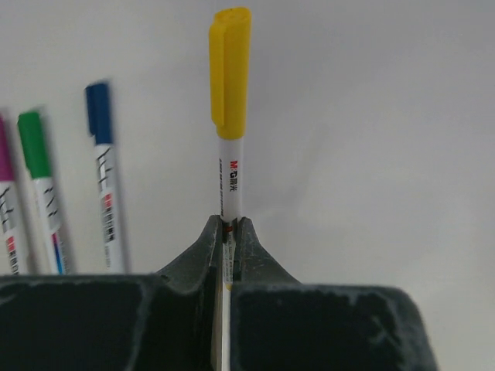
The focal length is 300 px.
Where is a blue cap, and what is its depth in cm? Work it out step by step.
Position in the image: (97, 92)
Edge pixels: (96, 83), (102, 143)
Apparent span = √((102 − 96)² + (143 − 83)²) = 60 px
True span ≈ 3.9 cm
Distance = focal length × true span / apparent span = 300 × 3.9 / 60 = 19.5 cm
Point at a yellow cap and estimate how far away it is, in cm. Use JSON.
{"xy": [230, 27], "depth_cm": 8.8}
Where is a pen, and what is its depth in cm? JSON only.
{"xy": [29, 127], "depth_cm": 18.4}
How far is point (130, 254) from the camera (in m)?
0.203
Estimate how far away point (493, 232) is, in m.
0.258
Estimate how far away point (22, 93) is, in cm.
19.4
